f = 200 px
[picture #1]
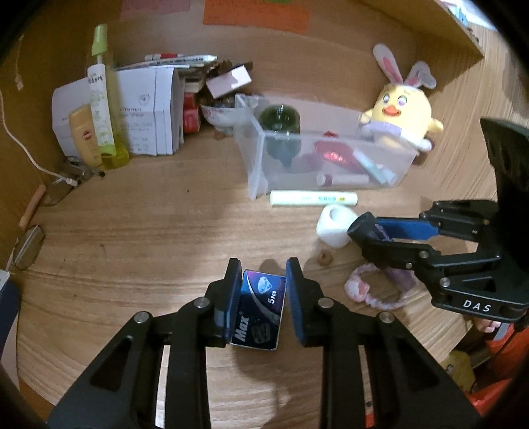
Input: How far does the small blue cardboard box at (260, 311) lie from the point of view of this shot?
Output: 111 mm
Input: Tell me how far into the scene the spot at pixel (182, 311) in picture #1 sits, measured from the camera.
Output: 71 mm
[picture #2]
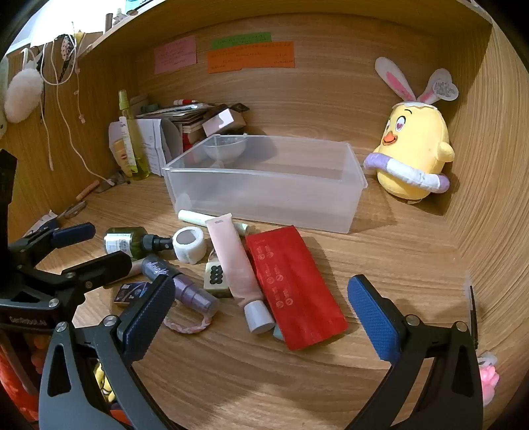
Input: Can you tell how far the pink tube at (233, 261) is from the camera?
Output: 191 mm
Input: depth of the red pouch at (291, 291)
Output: 164 mm
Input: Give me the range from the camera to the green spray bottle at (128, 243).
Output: 195 mm
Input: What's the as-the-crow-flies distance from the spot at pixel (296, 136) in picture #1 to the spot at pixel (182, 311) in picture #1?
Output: 167 mm
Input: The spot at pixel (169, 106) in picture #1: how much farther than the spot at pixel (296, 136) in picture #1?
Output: 36 mm
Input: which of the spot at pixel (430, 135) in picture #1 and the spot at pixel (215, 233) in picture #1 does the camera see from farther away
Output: the spot at pixel (430, 135) in picture #1
